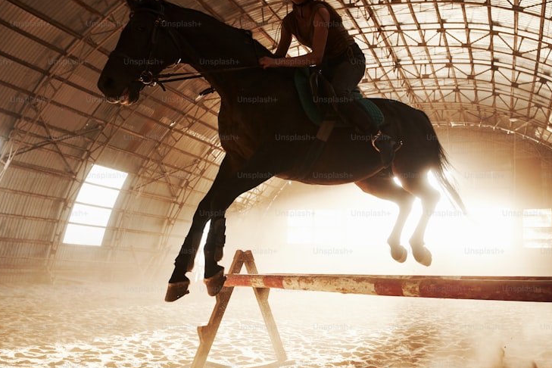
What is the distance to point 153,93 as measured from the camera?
20.8 meters

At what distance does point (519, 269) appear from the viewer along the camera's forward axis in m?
28.5

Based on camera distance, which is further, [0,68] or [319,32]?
[0,68]

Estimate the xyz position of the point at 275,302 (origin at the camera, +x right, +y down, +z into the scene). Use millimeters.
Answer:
(-14, 4758, 17473)

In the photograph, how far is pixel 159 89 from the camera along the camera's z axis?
68.9ft

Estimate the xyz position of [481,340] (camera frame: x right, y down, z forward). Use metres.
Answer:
(4.30, 3.26, 8.88)

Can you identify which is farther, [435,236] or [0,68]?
[435,236]

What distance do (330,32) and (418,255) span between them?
8.80ft

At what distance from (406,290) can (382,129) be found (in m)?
1.77

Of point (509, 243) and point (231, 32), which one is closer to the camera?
point (231, 32)

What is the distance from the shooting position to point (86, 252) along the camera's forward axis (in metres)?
23.4

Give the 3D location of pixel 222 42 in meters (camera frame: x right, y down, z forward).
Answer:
(-0.48, -1.28, 3.96)

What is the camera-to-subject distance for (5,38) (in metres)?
15.8

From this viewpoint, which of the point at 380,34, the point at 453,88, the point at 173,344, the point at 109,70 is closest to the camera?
the point at 109,70

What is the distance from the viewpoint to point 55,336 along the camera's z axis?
8.58m

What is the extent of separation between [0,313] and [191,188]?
16.1 m

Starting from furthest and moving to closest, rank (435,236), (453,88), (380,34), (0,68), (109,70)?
(435,236) → (453,88) → (380,34) → (0,68) → (109,70)

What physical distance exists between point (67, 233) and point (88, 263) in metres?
2.34

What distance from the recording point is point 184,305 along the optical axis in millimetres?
15959

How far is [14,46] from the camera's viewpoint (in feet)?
53.3

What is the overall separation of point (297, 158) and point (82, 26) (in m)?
16.0

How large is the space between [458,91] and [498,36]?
5461 millimetres

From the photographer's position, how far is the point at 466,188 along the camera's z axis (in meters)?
30.5
